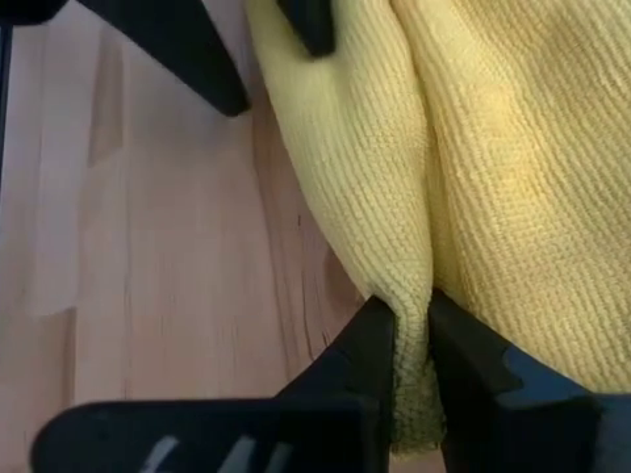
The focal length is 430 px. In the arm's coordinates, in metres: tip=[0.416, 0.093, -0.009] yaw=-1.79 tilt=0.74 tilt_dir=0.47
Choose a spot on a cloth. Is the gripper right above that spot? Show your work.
Cloth: at (535, 142)
Going straight down, the gripper lands at: (411, 310)
Offset right in the image ~ 0.033 m
Offset up in the image ~ 0.039 m
Image right, in the arm's axes = (cos(yaw), sin(yaw)) = (cos(-1.79), sin(-1.79)) = (-0.217, -0.976)
Image up, in the arm's axes = (-sin(yaw), cos(yaw)) = (0.976, -0.217)
Move = offset right * image right + offset up * image up = 0.033 * (-0.217, -0.976) + 0.039 * (0.976, -0.217) = (0.031, -0.041) m
Target = tip + move = (0.416, 0.093) + (0.031, -0.041) = (0.447, 0.052) m
Distance to move = sqrt(0.031**2 + (-0.041)**2) = 0.051 m
Lined up (within 0.02 m)? 0.051 >= 0.02, so no
